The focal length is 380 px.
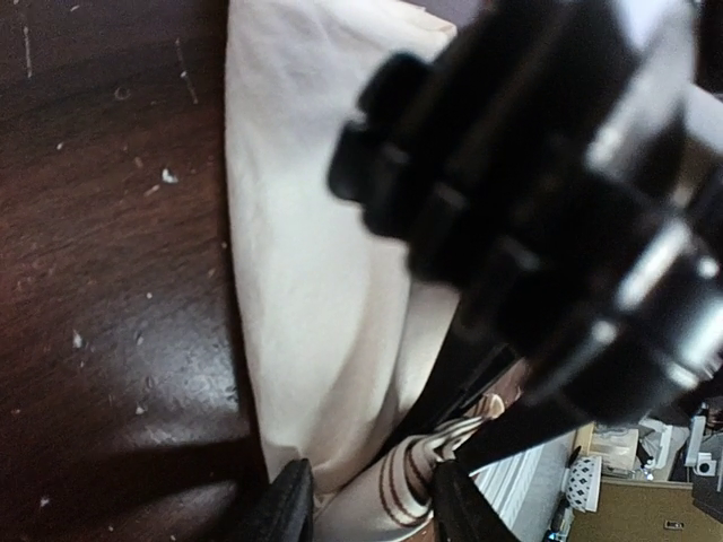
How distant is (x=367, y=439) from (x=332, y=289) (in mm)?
45

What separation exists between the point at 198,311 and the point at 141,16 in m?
0.073

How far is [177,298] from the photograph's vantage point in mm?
76

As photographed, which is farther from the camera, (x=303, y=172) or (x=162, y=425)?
(x=303, y=172)

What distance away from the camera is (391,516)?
8.4 centimetres

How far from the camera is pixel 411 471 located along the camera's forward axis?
9.0cm

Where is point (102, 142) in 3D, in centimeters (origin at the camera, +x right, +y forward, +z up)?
(-5.5, 6.1, 2.9)

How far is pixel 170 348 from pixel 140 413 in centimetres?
1.6

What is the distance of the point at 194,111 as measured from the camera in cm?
7.8

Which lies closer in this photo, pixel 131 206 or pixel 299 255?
pixel 131 206

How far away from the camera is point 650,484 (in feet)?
6.708

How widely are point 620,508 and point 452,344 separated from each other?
3.056 meters

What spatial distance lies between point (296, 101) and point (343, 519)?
0.113m

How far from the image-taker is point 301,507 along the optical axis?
7.0 cm

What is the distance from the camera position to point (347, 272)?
0.107m

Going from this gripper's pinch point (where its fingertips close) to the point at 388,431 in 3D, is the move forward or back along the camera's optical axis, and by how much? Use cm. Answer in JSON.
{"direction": "forward", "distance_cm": 1.9}

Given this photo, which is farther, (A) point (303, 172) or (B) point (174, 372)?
(A) point (303, 172)

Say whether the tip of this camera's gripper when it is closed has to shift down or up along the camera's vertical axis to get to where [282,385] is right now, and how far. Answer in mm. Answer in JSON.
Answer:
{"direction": "up", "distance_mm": 26}

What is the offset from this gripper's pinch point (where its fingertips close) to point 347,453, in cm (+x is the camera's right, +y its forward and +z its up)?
(-0.8, 0.7, 0.4)

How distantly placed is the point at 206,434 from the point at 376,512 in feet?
0.154

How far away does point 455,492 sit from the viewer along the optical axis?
7.2cm

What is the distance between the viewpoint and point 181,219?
7.7 centimetres

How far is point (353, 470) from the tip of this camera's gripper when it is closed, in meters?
0.010

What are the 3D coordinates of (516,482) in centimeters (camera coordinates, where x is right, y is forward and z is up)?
(12.9, 29.2, -18.0)

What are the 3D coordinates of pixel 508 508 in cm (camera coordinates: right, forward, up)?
(11.8, 27.6, -19.7)
